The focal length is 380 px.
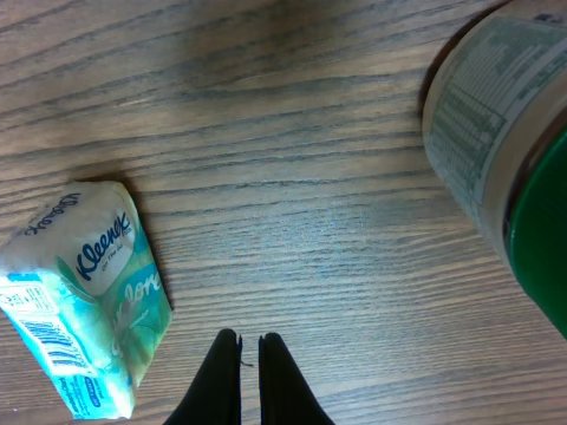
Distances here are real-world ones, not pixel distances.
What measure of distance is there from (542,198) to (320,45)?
77 millimetres

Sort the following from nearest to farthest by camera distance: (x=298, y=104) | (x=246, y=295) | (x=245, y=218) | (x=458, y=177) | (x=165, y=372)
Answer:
(x=458, y=177), (x=298, y=104), (x=245, y=218), (x=246, y=295), (x=165, y=372)

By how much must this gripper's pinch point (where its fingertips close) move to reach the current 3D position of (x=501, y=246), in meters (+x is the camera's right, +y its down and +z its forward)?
(0.053, -0.027, -0.009)

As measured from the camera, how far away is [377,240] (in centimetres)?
15.7

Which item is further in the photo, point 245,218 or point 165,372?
point 165,372

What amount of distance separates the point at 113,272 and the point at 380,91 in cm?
10.6

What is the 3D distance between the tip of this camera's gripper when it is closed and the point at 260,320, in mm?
88

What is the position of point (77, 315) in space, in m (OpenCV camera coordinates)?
(-0.059, 0.030, 0.107)

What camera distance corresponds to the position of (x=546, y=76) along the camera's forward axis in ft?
0.251

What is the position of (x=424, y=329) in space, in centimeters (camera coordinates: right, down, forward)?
(6.7, 5.6, 18.5)

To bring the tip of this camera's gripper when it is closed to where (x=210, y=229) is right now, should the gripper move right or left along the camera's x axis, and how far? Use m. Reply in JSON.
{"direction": "left", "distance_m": 0.024}

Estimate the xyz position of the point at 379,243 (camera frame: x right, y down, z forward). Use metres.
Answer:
(0.039, 0.013, 0.158)

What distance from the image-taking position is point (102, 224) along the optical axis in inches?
4.72

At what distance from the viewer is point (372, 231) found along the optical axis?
0.155 metres

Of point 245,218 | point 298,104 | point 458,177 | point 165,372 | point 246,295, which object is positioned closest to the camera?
point 458,177

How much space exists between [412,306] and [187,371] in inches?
4.72

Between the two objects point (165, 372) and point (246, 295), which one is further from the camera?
point (165, 372)

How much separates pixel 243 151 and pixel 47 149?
7.1cm

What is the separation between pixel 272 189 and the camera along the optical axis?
0.472ft

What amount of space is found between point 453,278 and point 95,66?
0.527 ft

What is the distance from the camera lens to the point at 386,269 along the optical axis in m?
0.165

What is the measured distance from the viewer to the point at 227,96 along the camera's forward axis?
12.5 centimetres

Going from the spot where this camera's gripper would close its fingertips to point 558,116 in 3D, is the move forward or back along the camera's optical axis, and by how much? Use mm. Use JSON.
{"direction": "back", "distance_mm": 25}

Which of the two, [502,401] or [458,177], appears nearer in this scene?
[458,177]

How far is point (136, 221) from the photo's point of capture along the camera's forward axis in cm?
13.8

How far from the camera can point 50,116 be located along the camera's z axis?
0.127 metres
